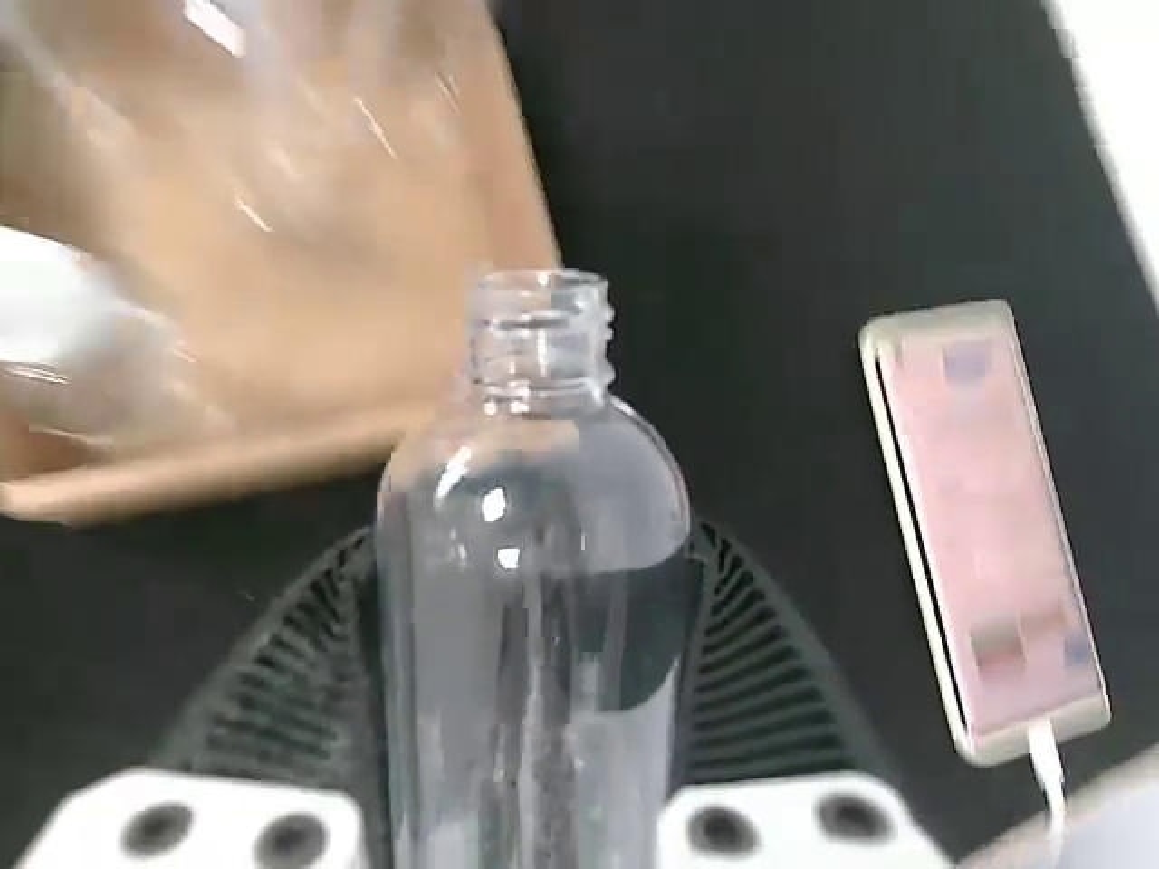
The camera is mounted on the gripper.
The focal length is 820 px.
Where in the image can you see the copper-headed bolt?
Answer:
Not found
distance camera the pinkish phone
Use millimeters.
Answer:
329 millimeters
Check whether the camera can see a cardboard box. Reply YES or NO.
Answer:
YES
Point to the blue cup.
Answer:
Not in view
